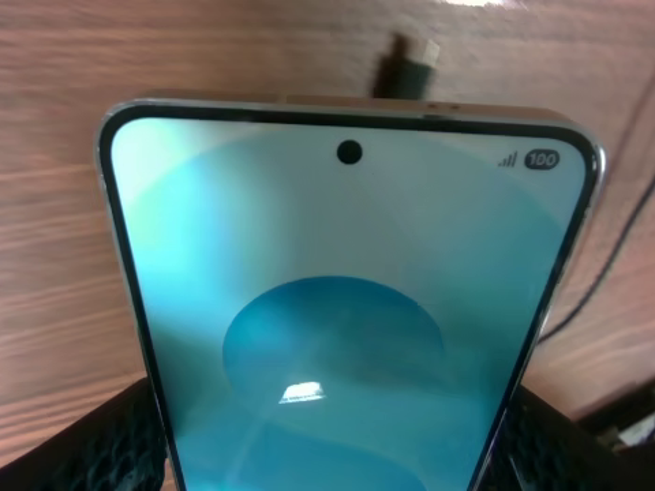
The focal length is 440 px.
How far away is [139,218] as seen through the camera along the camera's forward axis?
6.6 cm

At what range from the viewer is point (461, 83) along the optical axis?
0.488 ft

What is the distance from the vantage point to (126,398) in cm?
8.0

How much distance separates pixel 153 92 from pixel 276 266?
0.065 meters

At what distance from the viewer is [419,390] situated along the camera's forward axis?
8.3 centimetres

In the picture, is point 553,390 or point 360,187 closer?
point 360,187

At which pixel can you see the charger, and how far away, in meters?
(410, 57), 0.135 meters

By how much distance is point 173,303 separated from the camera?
2.90 inches

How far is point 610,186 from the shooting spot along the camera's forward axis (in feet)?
0.736

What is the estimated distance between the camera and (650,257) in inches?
11.52

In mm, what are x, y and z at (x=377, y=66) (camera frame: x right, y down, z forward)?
(15, -53, 131)

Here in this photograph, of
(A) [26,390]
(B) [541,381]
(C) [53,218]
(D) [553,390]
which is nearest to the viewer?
(C) [53,218]

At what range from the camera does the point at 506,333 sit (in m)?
0.077

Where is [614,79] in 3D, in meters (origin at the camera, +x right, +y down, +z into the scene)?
(0.121, -0.070, 0.183)

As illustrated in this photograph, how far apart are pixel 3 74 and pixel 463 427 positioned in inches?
4.76

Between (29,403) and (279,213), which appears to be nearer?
(279,213)

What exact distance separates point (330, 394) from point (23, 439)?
0.401 ft

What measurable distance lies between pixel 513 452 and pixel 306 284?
0.171 ft
